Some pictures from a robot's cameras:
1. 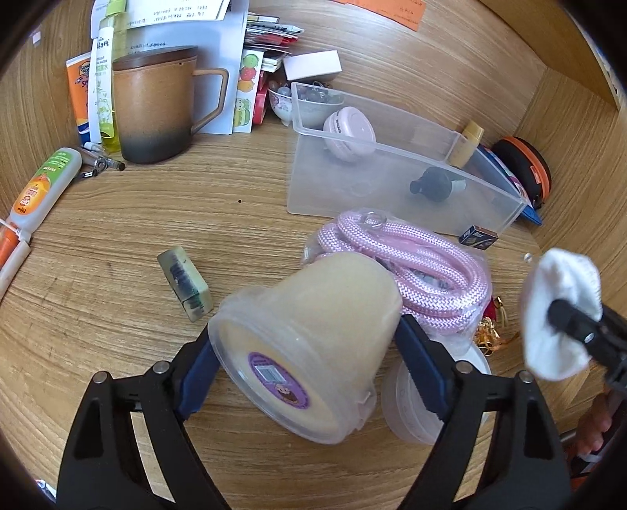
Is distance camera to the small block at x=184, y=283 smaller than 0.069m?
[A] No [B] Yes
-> [A] No
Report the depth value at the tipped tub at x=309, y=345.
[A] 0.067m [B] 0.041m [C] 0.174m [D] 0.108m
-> [A] 0.067m
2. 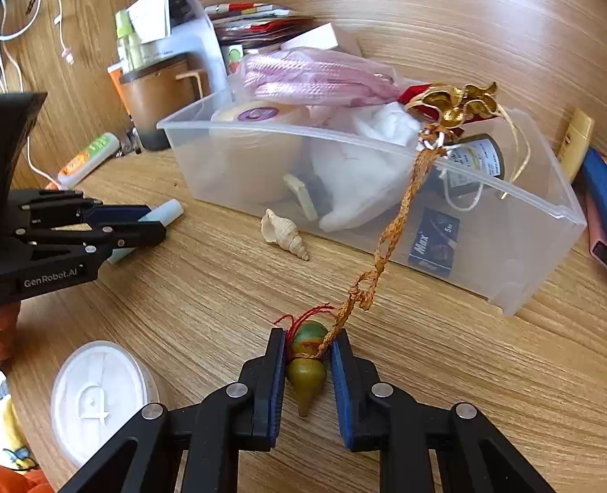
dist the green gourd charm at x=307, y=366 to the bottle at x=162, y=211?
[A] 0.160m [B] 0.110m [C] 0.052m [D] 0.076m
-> [A] 0.160m
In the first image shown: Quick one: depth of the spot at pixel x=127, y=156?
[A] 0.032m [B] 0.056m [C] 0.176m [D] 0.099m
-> [C] 0.176m
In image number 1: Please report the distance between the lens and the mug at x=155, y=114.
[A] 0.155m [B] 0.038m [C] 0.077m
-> [A] 0.155m
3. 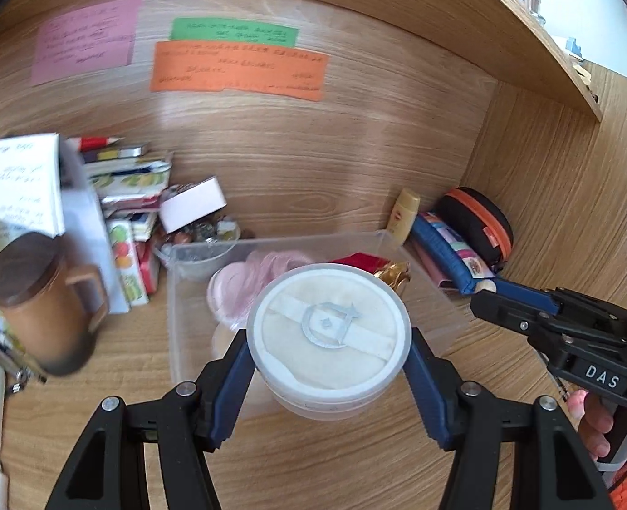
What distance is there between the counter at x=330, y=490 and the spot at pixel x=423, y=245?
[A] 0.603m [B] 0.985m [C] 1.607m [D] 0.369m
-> [D] 0.369m
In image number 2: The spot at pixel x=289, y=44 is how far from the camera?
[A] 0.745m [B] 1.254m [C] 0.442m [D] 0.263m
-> [D] 0.263m
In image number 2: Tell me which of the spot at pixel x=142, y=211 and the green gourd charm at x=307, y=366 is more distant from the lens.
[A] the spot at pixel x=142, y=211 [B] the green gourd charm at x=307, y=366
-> [A] the spot at pixel x=142, y=211
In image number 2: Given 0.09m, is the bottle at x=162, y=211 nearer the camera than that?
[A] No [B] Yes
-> [A] No
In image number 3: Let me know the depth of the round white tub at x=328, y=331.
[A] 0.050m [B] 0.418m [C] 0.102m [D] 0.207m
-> [C] 0.102m
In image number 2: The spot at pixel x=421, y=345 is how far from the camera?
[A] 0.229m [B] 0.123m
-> [B] 0.123m
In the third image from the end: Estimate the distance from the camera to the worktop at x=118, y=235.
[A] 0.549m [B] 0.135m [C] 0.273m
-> [B] 0.135m
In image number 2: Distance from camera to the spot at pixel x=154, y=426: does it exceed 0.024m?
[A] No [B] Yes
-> [B] Yes
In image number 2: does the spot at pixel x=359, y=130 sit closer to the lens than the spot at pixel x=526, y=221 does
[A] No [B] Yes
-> [A] No
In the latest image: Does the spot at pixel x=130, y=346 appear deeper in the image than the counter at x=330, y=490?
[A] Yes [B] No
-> [A] Yes
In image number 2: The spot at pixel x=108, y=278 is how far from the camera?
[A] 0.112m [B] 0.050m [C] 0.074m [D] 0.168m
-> [D] 0.168m
